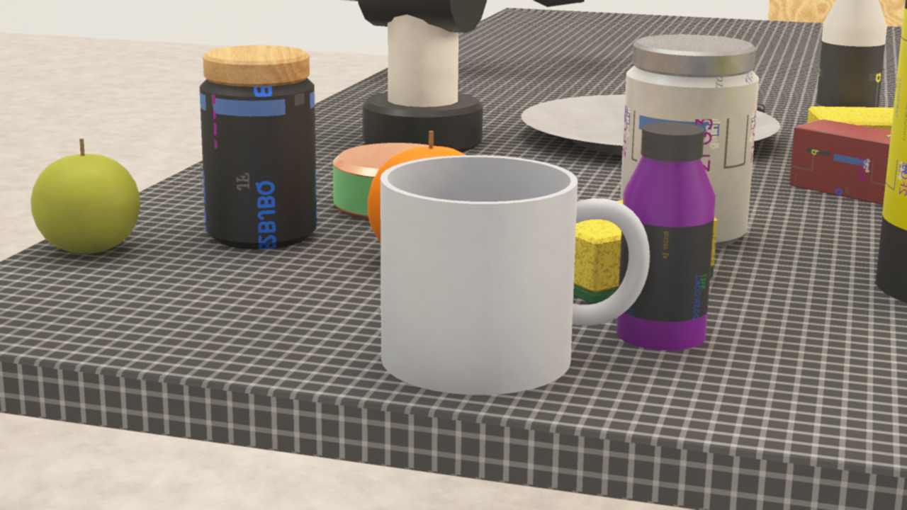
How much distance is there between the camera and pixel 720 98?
2.707 feet

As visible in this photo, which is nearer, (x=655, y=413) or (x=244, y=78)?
(x=655, y=413)

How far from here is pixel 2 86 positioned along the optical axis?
5.028 m

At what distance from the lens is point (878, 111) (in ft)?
3.584

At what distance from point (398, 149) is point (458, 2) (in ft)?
0.548

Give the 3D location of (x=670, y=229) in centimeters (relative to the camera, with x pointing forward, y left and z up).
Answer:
(67.6, -10.4, 1.2)

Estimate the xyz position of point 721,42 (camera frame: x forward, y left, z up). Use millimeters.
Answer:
(858, -163, 130)

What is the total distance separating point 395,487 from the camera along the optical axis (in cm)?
206.0

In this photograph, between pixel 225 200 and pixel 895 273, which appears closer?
pixel 895 273

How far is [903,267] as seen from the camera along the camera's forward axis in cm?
76.5

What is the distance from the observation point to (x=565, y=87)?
136.8 cm

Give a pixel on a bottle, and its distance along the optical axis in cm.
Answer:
[673,239], 67.7 cm

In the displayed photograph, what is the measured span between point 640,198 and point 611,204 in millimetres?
25

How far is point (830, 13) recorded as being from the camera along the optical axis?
1.121m

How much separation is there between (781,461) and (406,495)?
4.902 ft

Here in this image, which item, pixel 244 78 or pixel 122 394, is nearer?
pixel 122 394

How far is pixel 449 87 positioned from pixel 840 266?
14.93 inches

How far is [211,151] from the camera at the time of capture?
2.738ft
